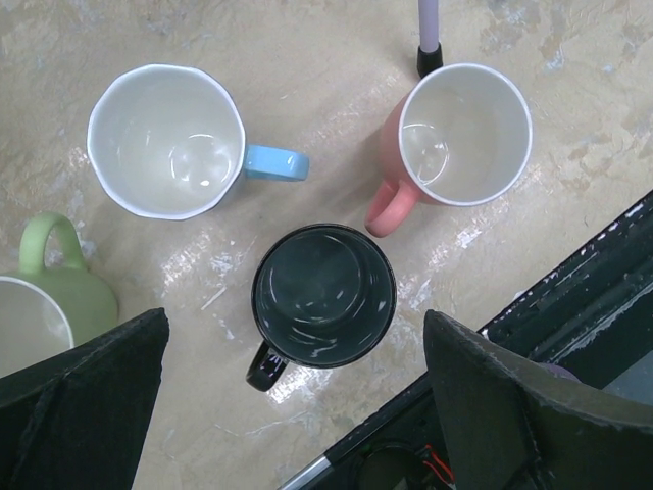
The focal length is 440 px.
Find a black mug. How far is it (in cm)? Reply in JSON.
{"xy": [325, 283], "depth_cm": 34.8}
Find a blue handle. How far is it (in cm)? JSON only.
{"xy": [274, 163], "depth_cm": 24.7}
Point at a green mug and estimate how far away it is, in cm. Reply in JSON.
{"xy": [10, 319], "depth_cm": 30.1}
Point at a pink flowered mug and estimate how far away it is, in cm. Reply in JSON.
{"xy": [454, 150], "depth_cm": 34.8}
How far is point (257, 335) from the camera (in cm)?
35.7
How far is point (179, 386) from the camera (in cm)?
35.4
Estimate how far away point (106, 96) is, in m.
0.225
